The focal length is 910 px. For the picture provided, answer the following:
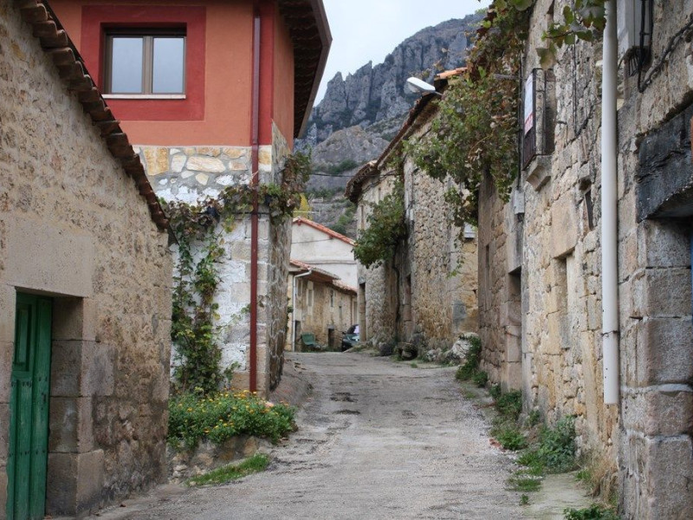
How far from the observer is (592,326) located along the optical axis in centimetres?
690

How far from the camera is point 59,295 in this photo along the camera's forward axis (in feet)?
19.3

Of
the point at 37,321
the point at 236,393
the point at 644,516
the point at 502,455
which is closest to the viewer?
the point at 644,516

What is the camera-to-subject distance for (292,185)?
36.5 ft

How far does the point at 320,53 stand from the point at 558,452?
23.5 ft

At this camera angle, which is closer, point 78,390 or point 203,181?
point 78,390

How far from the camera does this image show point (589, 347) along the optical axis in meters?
7.05

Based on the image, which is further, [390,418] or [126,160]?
[390,418]

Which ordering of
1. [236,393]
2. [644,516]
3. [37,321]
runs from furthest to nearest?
1. [236,393]
2. [37,321]
3. [644,516]

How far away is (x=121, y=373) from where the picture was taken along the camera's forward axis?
682cm

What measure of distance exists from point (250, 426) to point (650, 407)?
205 inches

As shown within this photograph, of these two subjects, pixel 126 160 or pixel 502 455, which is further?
pixel 502 455

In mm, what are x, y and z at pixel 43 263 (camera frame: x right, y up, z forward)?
(-1830, -24, 5473)

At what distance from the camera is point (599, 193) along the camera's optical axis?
20.9ft

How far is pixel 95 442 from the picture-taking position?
6324mm

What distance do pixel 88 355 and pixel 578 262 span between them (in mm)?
3886

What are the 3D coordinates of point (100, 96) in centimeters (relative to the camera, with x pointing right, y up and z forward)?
(-166, 110, 611)

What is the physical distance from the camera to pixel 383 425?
10.4 m

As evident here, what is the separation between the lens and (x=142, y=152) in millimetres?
10867

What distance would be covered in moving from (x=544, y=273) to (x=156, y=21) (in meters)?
5.54

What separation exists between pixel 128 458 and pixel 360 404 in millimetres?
5422

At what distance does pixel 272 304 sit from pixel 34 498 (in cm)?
575

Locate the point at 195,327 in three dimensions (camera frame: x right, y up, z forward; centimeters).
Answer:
(-178, -79, 1067)
